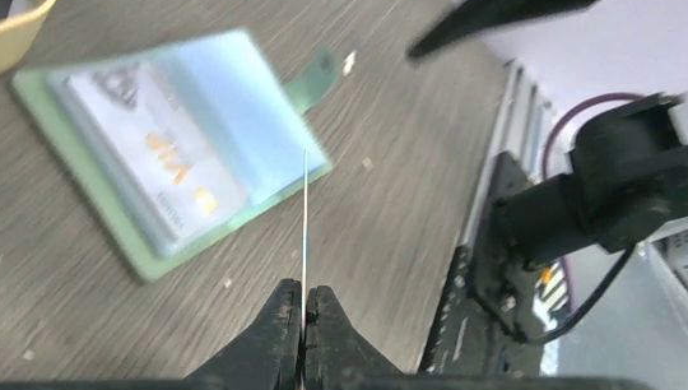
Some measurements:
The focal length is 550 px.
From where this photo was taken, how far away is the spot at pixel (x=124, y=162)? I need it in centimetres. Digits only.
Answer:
23.7
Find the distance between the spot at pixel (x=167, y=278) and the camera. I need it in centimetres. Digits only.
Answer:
23.9
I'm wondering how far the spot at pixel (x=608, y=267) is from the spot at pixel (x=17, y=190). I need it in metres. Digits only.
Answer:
0.575
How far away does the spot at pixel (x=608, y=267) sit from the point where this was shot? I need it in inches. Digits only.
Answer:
23.7
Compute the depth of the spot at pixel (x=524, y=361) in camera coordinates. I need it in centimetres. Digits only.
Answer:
41.0
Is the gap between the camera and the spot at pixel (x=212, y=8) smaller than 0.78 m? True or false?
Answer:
True.
